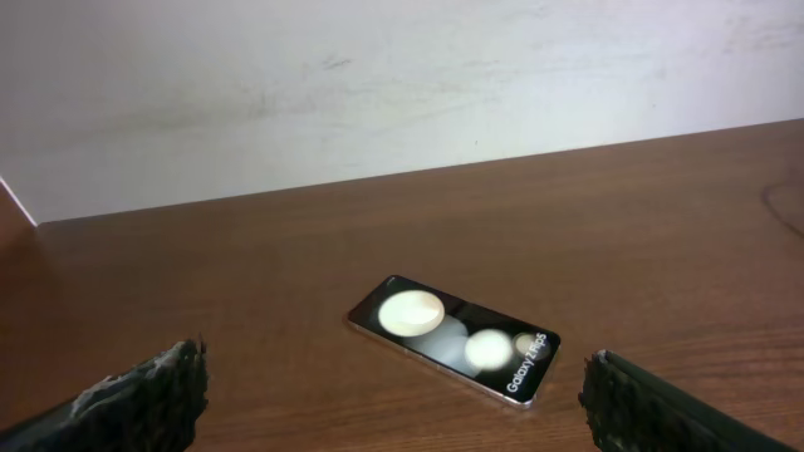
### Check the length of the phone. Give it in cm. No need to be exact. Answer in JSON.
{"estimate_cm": 16}

